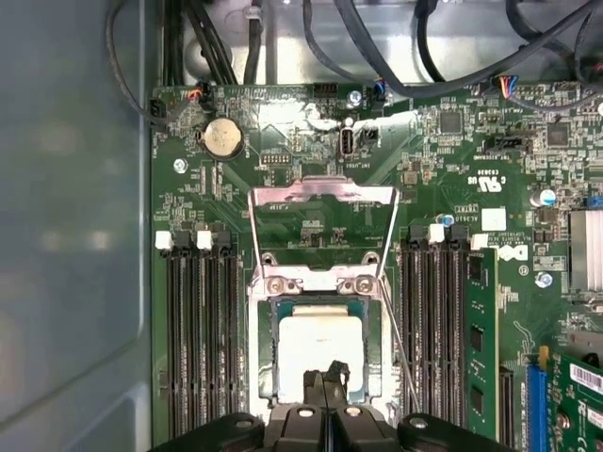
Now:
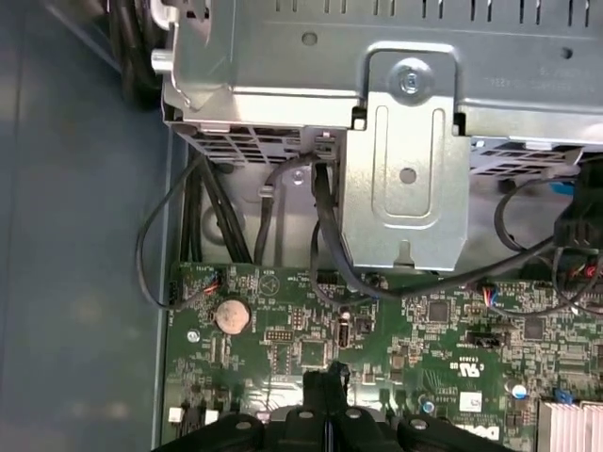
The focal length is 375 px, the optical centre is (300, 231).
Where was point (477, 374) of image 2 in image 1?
[498, 188]
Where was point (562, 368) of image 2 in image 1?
[593, 176]
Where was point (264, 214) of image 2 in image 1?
[252, 38]
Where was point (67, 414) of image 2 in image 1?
[21, 135]
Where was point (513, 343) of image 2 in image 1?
[535, 151]
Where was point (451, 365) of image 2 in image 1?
[469, 180]
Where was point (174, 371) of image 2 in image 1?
[161, 207]
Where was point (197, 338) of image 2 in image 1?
[185, 167]
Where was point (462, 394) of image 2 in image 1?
[483, 211]
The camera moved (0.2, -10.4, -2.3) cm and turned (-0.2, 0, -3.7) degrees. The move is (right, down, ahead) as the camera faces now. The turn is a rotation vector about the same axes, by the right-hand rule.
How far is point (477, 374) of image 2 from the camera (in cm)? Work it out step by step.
Same point in image 1: (498, 188)
Lens distortion: small
Corrected for the turn = (498, 188) rotated by (0.2, 0, 3.7) degrees = (500, 200)
Parallax in y = 200 - 374 = -174 px
Pixels from centre = 200 - 231 = -31 px
Depth = (focal length * move down - pixels from centre * move ahead) / parallax = (375 * (-10.4) - (-31) * (-2.3)) / (-174) = (-3900 - 71.3) / (-174) = -3971.3 / (-174) = 22.8 cm
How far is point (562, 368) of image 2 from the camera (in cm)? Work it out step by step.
Same point in image 1: (593, 176)
Lens distortion: small
Corrected for the turn = (593, 176) rotated by (0.2, 0, 3.7) degrees = (596, 194)
Parallax in y = 194 - 368 = -174 px
Pixels from centre = 194 - 231 = -37 px
Depth = (focal length * move down - pixels from centre * move ahead) / parallax = (375 * (-10.4) - (-37) * (-2.3)) / (-174) = (-3900 - 85.1) / (-174) = -3985.1 / (-174) = 22.9 cm
